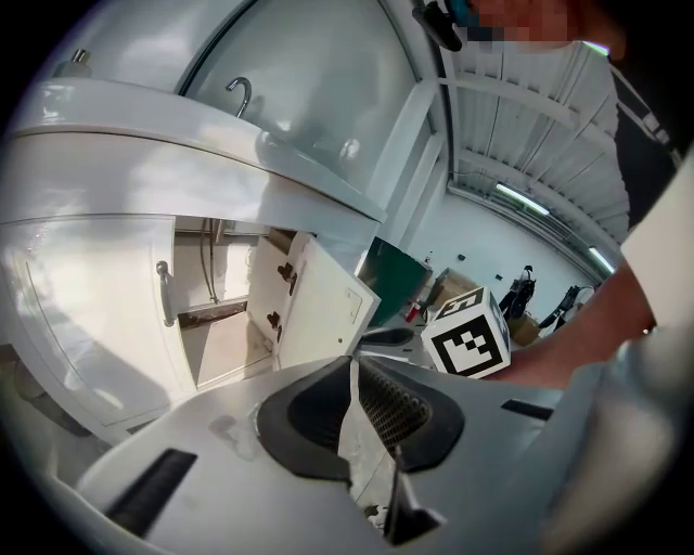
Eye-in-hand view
**Identify whichever of the point at column 209, row 276 and the point at column 368, row 156 lies farther from the camera.**
the point at column 368, row 156

**Tell me the distance between the camera and the point at column 447, row 312. (in metres)**
0.141 meters

**Which one is closer up, the point at column 427, row 209 or the point at column 245, row 189?**
the point at column 245, row 189

**Which is nearer to the camera, would you say: the point at column 396, row 128 or the point at column 359, row 213?**
the point at column 359, row 213

